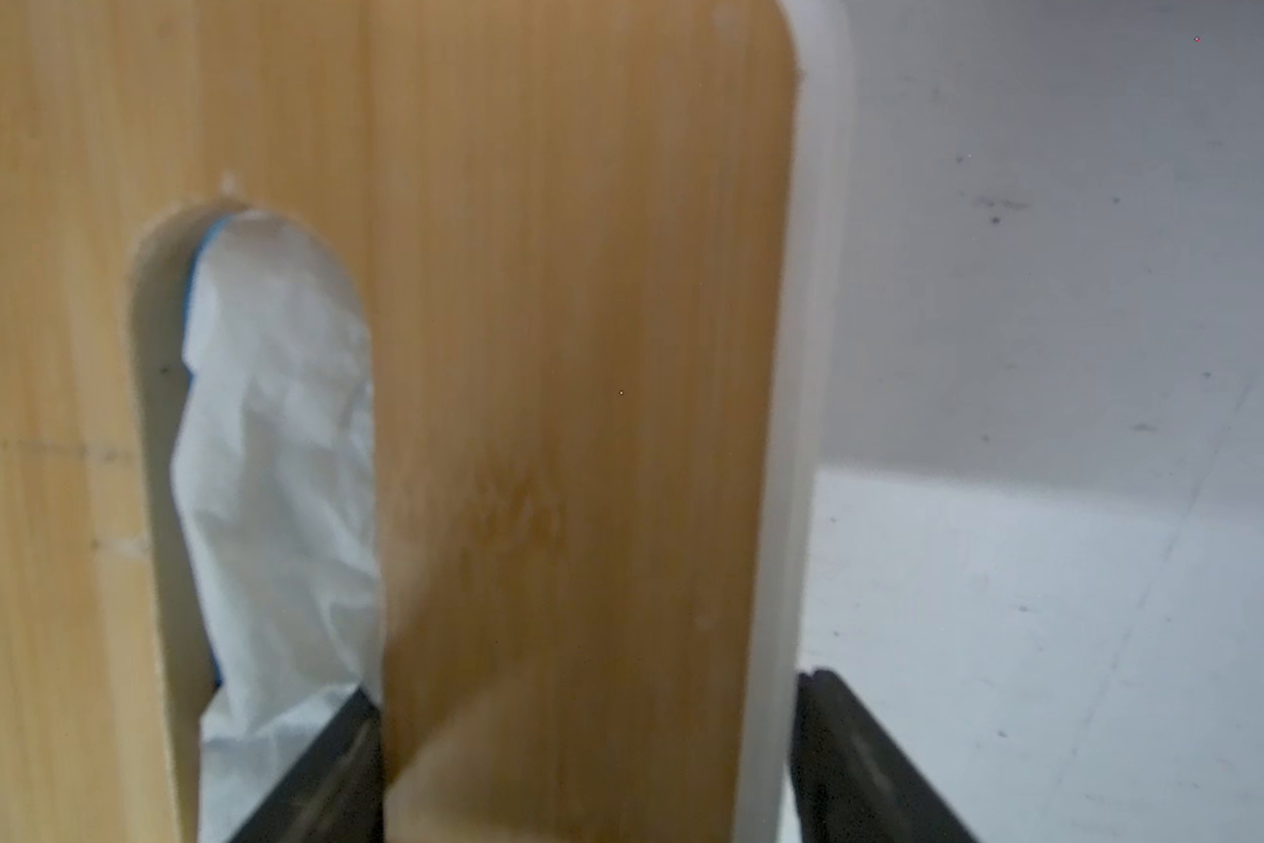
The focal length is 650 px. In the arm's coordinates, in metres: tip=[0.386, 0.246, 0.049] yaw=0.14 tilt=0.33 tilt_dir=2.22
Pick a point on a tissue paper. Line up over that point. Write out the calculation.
Tissue paper: at (276, 442)
Going straight down, the gripper lands at: (594, 706)
Error right in the picture ≈ -0.036 m
Error up in the picture ≈ 0.040 m
Picture right, in the arm's axes = (cos(yaw), sin(yaw)) = (cos(0.14), sin(0.14)) = (0.990, 0.140)
Picture up, in the arm's axes = (-sin(yaw), cos(yaw)) = (-0.140, 0.990)
Move = error right * picture right + error up * picture up = -0.036 * (0.990, 0.140) + 0.040 * (-0.140, 0.990) = (-0.041, 0.035) m
Goal = tip + move = (0.386, 0.246) + (-0.041, 0.035) = (0.345, 0.281) m
Length of the move = sqrt((-0.041)^2 + 0.035^2) = 0.054 m
Already lined up (within 0.02 m)? 0.054 >= 0.02, so no
